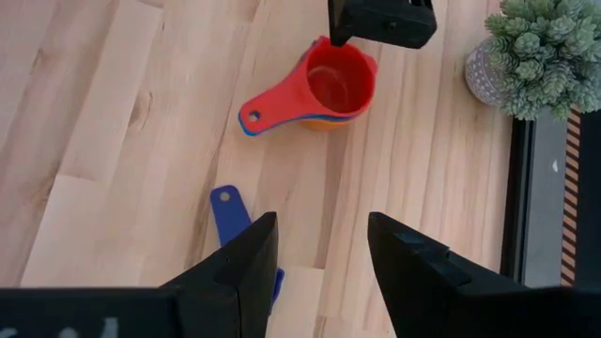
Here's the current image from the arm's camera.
Would pushing the green spiky plant at [546, 40] to the right, as seen from the camera, move it toward the red cup at [324, 93]? -> no
With x set to the green spiky plant at [546, 40]'s center column, would img[:, :x] contain the red cup at [324, 93]'s center? -> yes
